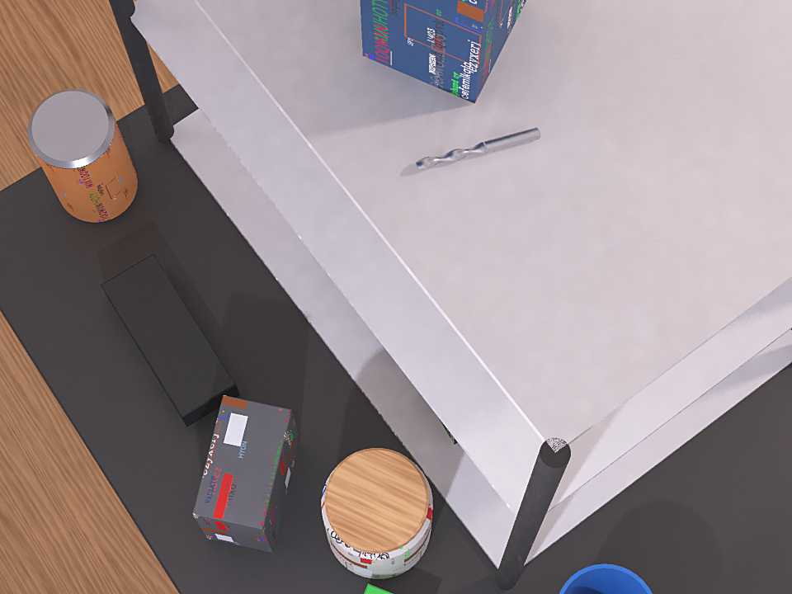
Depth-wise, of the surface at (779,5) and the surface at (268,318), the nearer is the surface at (779,5).
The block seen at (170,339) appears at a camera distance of 4.2 feet.
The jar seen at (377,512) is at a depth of 3.8 feet.
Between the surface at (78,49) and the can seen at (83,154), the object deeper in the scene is the surface at (78,49).
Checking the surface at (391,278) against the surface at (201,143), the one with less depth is the surface at (391,278).
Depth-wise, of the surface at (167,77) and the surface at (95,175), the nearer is the surface at (95,175).
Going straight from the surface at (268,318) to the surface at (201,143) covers 0.5 feet.
